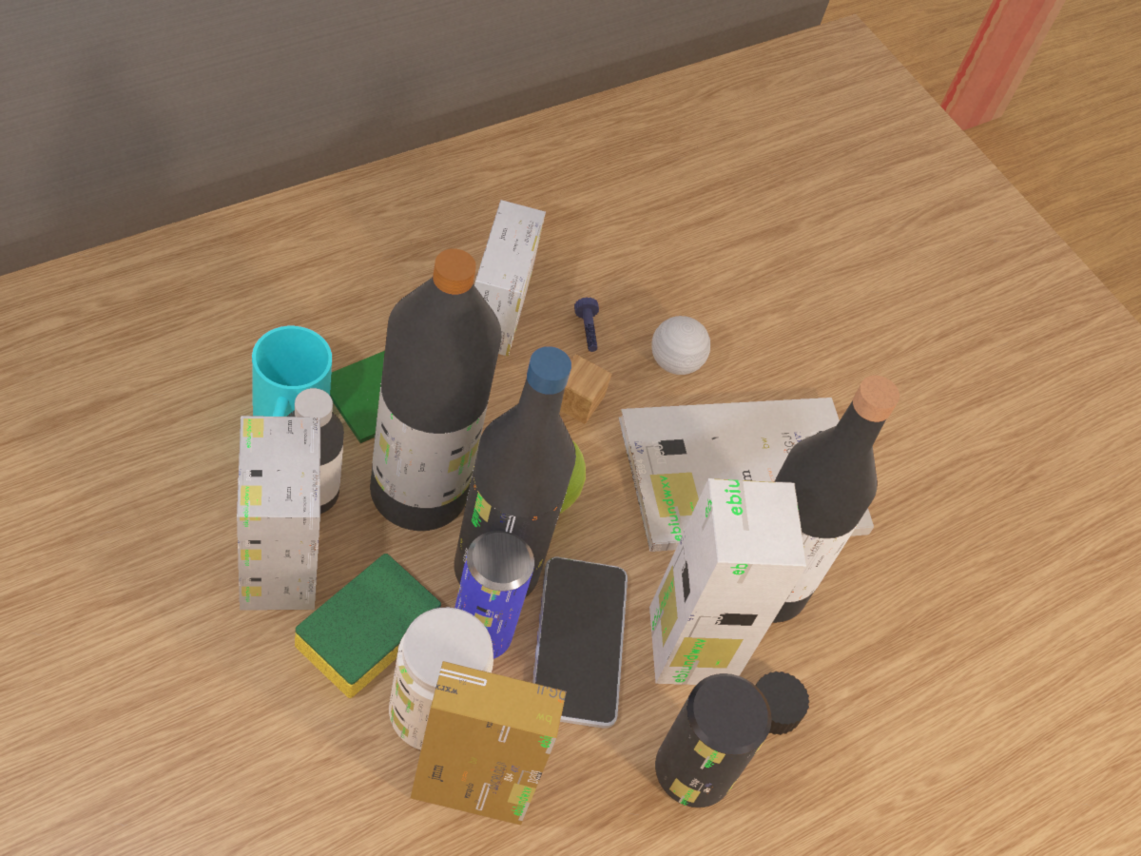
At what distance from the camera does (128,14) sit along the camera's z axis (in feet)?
4.285

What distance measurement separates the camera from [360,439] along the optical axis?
1.351 m

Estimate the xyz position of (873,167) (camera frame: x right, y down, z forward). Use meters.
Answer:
(0.338, -0.290, 1.672)

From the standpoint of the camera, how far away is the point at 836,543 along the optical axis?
1215 millimetres

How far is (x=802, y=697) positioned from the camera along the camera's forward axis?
4.140ft

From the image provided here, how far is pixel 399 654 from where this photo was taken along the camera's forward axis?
3.716 feet

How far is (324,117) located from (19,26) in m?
0.357

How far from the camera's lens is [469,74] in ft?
5.290

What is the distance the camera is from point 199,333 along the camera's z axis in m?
1.394

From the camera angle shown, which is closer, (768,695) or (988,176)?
(768,695)

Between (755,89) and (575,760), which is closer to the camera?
(575,760)

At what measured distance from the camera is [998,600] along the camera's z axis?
1377 millimetres

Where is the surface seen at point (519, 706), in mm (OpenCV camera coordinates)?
(-36, 194, 1046)

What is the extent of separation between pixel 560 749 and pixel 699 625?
15.9cm

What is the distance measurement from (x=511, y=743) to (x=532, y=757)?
0.024 m

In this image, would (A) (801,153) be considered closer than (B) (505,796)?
No

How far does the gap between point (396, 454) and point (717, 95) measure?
0.686 meters
